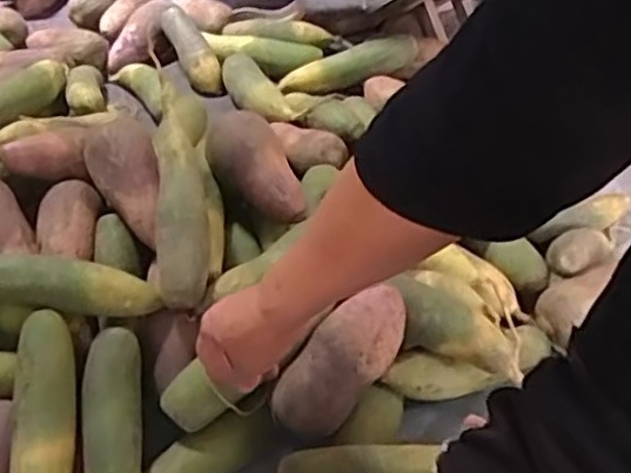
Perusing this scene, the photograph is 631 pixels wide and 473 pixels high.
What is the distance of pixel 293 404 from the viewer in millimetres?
657

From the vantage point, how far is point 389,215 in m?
0.400

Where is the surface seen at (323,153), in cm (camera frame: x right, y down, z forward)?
(0.9, -11.4, 100.8)

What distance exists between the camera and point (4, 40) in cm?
123.5

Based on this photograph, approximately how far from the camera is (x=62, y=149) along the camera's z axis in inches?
32.25

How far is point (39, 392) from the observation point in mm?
627

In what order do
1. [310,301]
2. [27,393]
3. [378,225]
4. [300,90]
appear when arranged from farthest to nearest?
[300,90], [27,393], [310,301], [378,225]

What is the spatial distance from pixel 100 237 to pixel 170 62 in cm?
59.3

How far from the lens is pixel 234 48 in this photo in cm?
123.9

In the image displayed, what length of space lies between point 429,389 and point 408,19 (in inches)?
30.43

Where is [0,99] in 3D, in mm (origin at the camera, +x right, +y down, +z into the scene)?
(-423, -185, 936)

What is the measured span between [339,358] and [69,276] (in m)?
0.267

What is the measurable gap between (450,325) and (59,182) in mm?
459

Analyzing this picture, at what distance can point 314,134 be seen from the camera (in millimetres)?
1034

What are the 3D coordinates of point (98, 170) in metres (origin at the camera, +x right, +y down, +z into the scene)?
(-0.241, -0.073, 0.781)

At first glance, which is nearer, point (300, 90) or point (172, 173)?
point (172, 173)

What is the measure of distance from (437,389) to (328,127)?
45.4cm

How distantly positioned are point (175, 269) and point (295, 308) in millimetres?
230

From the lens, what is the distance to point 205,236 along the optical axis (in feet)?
2.347

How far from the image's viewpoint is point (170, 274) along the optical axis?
69.5 centimetres

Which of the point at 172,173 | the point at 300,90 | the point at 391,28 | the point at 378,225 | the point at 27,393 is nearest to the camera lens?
the point at 378,225

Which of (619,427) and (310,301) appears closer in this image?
(619,427)

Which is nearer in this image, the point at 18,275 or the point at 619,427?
the point at 619,427
